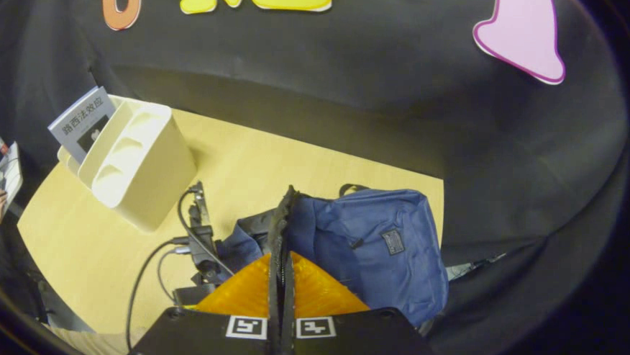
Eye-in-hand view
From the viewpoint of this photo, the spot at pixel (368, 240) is 38 centimetres away.
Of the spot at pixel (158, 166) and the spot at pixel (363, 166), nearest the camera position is the spot at pixel (158, 166).
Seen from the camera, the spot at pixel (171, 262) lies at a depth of 38 centimetres.
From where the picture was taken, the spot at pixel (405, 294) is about 32 centimetres away.
